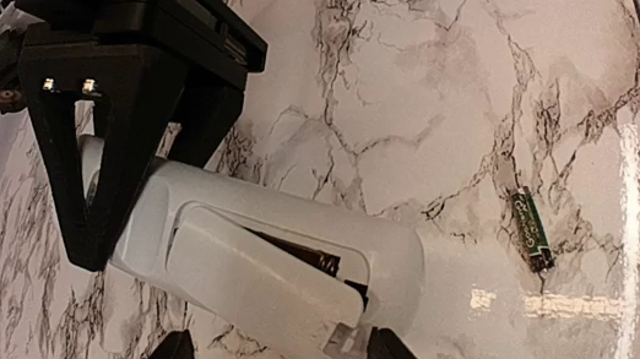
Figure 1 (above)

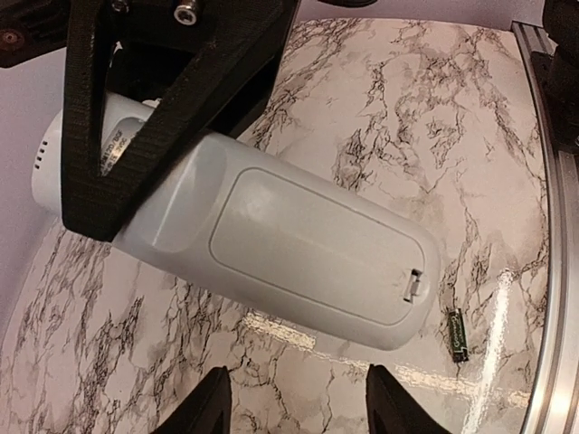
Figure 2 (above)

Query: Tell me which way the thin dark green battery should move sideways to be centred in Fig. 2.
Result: Left.
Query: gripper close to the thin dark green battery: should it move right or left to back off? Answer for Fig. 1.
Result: Left.
